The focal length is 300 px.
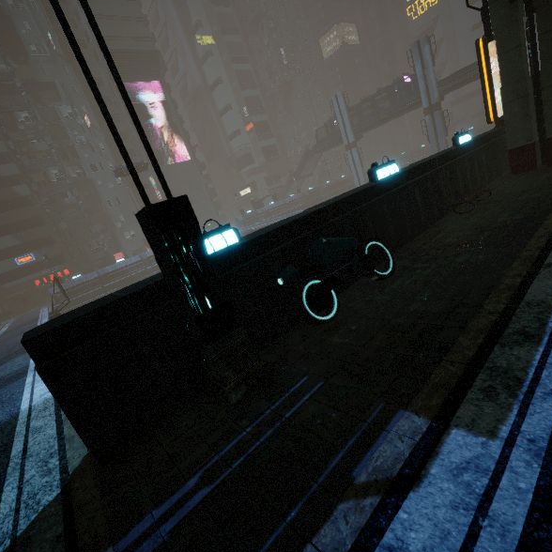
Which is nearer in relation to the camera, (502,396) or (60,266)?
(502,396)

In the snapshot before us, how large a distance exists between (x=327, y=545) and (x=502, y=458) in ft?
5.14

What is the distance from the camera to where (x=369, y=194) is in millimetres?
8064

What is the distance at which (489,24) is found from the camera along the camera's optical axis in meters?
12.0

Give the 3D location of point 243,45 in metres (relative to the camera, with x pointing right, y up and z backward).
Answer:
(-7.85, 56.11, -75.16)

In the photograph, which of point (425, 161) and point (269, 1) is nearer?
point (425, 161)

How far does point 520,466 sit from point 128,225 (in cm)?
6010

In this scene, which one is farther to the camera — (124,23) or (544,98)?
(124,23)

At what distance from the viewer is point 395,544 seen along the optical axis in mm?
2104

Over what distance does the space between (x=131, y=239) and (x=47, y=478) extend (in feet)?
183

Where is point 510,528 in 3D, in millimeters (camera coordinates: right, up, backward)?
(1572, -1692, -1947)

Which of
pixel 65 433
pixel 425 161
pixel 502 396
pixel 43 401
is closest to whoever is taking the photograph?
pixel 502 396

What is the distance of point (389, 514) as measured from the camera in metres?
2.30

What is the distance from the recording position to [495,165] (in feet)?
44.3

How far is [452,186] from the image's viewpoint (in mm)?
10835

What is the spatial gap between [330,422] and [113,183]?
60128 millimetres

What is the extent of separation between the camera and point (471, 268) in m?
5.86

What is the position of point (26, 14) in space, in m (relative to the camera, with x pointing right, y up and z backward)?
(-37.46, 39.27, -46.84)

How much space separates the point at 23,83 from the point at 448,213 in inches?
2464

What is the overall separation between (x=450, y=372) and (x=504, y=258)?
3646 millimetres

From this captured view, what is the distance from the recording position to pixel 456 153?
11430mm

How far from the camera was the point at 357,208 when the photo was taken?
24.6ft

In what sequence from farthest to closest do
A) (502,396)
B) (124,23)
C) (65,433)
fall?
(124,23), (65,433), (502,396)
